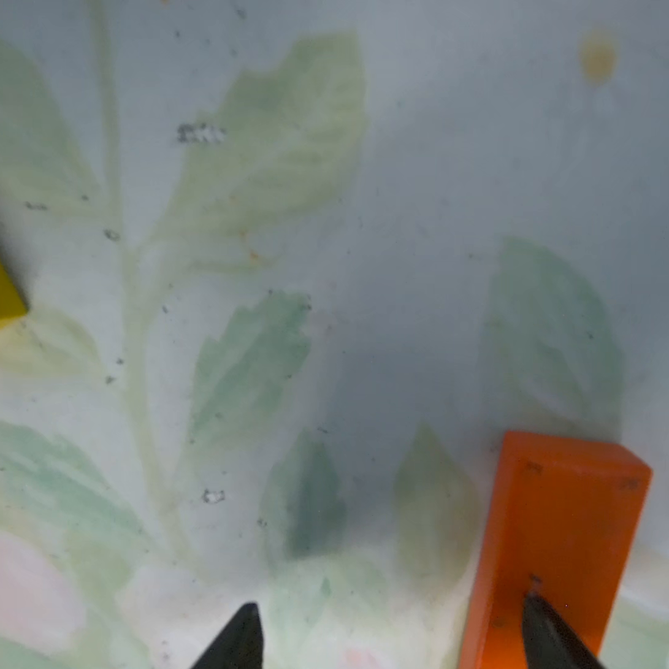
Quick one: lateral offset from the jaws to the red-orange block seen at <551, 541>? A rough figure will do. -> right 37 mm
Need the vertical delta between the gripper's pointing axis and the red-orange block seen at <551, 541> in gripper coordinates. A rough figure will do. -> up 19 mm
